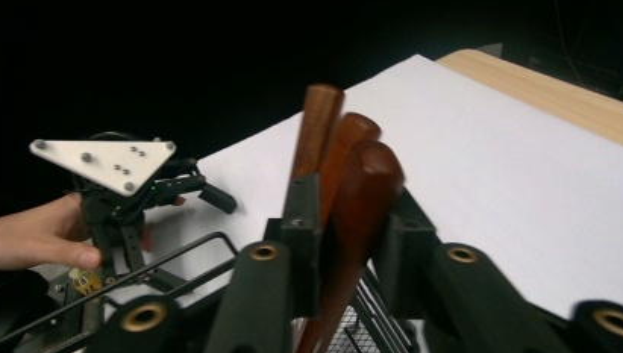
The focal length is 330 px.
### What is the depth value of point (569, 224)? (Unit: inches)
10.5 inches or so.

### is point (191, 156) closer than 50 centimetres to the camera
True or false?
false

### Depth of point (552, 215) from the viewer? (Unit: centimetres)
Close to 27.7 centimetres.

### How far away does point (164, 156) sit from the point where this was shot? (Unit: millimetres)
Roughly 273 millimetres.

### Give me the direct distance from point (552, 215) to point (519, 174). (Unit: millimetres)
I'd say 51 millimetres.

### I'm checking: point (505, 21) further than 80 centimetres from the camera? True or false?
true

